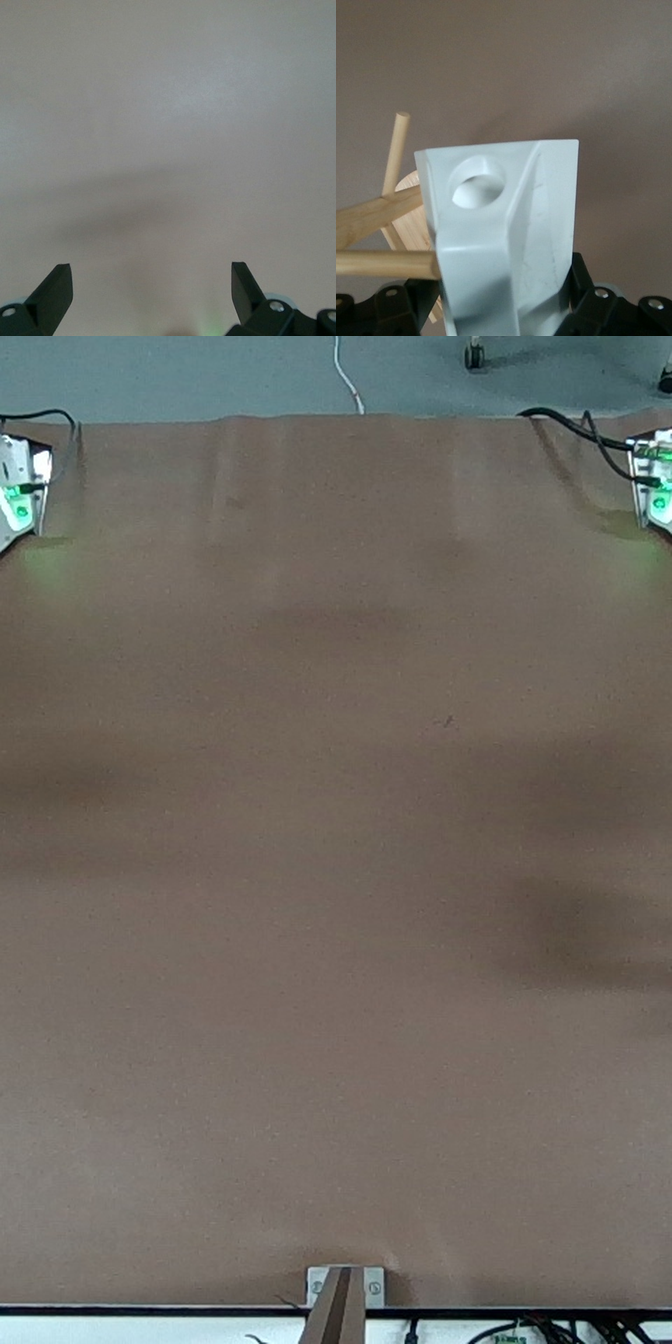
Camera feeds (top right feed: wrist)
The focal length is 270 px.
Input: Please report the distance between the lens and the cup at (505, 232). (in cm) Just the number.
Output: 11.2
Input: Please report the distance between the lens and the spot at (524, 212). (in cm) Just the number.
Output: 13.0
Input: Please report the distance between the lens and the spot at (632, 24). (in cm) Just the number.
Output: 37.5
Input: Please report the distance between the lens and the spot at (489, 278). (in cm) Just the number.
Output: 11.6
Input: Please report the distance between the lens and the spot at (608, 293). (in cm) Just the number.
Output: 10.8
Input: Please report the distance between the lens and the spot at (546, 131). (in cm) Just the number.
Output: 37.9
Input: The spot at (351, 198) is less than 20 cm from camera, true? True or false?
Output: False.
